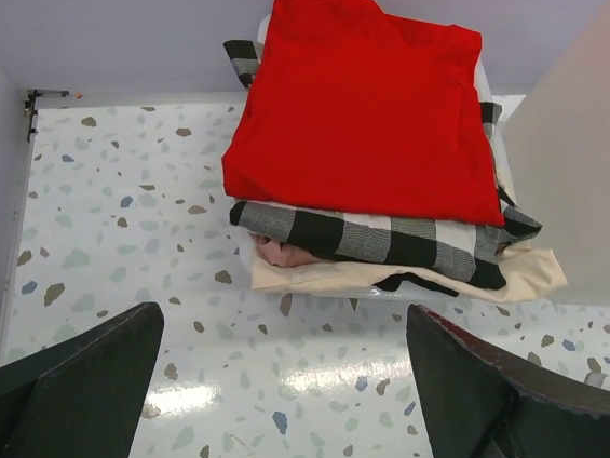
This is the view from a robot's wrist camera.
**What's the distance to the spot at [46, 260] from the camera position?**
44.0 centimeters

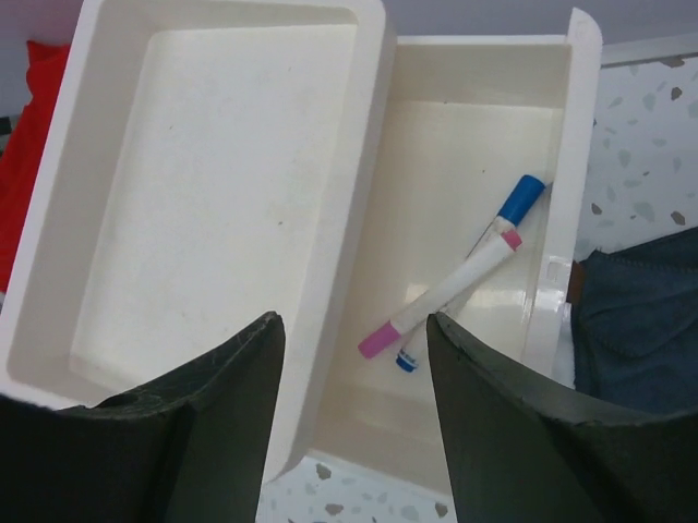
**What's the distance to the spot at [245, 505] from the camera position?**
10.1 centimeters

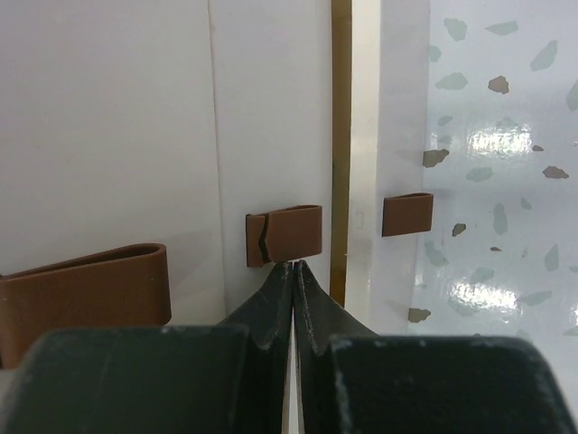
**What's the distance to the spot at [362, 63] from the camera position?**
15.9 centimeters

